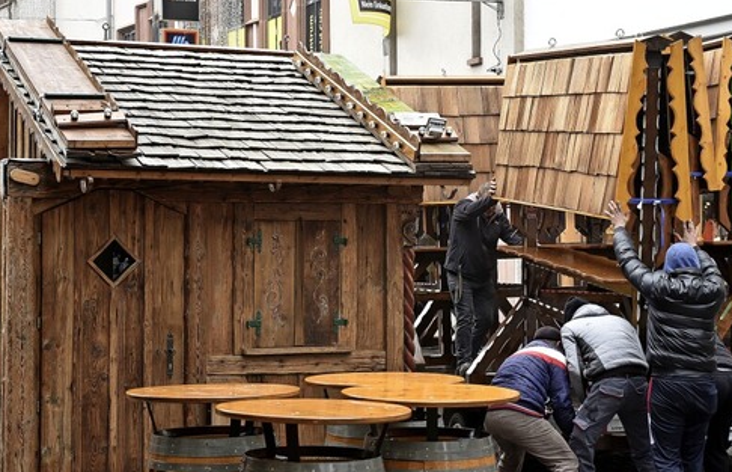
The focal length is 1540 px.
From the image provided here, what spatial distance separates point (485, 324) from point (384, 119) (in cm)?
425

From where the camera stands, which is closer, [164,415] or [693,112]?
[164,415]

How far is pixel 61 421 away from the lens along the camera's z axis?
9619 millimetres

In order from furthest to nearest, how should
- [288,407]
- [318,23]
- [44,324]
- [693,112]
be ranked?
[318,23] → [693,112] → [44,324] → [288,407]

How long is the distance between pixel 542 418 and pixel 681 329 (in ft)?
3.47

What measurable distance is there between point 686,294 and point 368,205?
86.6 inches

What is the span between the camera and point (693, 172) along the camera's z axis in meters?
11.8

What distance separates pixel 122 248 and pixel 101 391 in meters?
0.92

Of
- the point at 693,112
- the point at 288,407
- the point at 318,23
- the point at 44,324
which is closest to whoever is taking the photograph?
the point at 288,407

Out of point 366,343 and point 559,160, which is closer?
point 366,343

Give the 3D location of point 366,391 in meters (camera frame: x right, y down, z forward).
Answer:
(0.00, 0.86, 8.57)

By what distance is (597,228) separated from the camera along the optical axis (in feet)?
49.8

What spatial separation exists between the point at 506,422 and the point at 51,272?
10.1ft

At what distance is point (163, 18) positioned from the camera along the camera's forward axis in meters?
21.9

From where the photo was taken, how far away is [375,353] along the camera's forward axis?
10.5m

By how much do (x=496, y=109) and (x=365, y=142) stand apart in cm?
445

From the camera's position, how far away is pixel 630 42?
1227 centimetres

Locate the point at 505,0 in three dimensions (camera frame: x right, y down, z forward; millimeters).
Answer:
(2023, -3413, 22539)

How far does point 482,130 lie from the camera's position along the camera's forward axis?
14.9m

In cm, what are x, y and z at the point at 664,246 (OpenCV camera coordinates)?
(229, 8, 1189)

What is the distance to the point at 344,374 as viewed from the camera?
965 centimetres

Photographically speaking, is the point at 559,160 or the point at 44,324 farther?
the point at 559,160

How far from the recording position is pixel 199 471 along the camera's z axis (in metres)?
8.18
